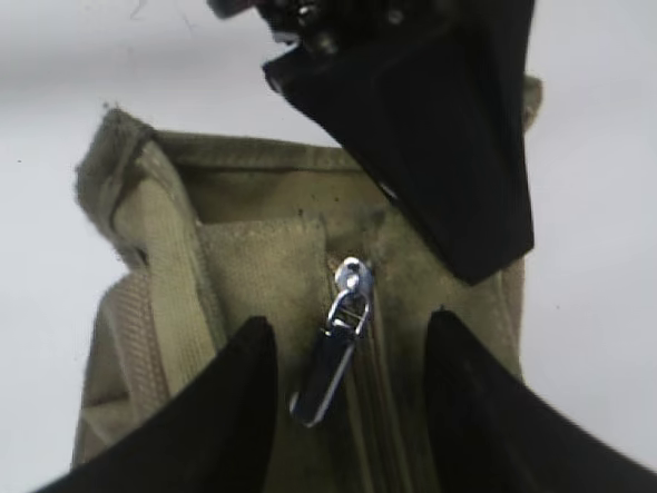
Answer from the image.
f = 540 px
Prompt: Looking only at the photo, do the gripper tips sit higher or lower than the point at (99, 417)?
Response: Higher

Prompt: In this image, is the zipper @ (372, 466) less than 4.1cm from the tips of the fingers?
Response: Yes

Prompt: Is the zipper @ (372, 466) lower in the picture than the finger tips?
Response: Yes

